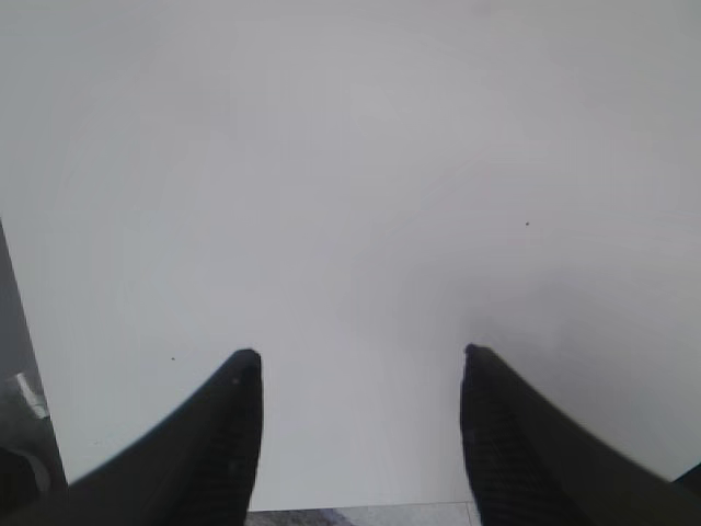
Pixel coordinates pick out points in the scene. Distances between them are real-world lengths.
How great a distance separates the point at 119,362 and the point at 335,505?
17.8 centimetres

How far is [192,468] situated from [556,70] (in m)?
0.286

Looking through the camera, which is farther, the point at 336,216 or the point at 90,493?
the point at 336,216

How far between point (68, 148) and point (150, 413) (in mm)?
191

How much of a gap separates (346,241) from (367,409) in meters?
0.107

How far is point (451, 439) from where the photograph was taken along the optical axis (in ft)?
1.087

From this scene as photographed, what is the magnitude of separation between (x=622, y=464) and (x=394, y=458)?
28.5 centimetres

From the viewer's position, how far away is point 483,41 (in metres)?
0.301

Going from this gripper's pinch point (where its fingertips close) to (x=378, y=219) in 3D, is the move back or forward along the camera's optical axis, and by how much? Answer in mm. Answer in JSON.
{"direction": "forward", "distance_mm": 206}

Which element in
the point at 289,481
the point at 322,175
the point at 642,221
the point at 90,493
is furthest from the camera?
the point at 289,481

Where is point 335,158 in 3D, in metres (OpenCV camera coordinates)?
(-0.009, -0.053, 0.329)

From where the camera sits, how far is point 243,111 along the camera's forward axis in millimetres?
339

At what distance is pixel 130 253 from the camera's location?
370 mm

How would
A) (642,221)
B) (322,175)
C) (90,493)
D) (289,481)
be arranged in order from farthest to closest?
1. (289,481)
2. (322,175)
3. (642,221)
4. (90,493)

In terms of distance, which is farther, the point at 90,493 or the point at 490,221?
the point at 490,221

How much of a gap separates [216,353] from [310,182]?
0.435 ft

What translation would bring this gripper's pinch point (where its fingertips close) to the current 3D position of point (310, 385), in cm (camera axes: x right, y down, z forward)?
(-2.8, 5.9, 22.9)

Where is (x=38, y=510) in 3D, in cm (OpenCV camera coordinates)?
(-3.7, 3.1, 6.4)

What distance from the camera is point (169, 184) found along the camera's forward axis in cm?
35.7

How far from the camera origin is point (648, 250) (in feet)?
0.967

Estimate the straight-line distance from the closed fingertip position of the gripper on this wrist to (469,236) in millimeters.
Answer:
210

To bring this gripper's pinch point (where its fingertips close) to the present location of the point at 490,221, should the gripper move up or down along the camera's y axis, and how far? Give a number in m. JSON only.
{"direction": "up", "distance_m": 0.045}

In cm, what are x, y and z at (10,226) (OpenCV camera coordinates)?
(-24.4, -1.4, 38.9)

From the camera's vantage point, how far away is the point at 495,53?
30.0 cm

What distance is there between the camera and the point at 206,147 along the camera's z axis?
0.348 metres

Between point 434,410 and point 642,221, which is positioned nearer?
point 642,221

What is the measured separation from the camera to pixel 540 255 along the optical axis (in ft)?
1.009
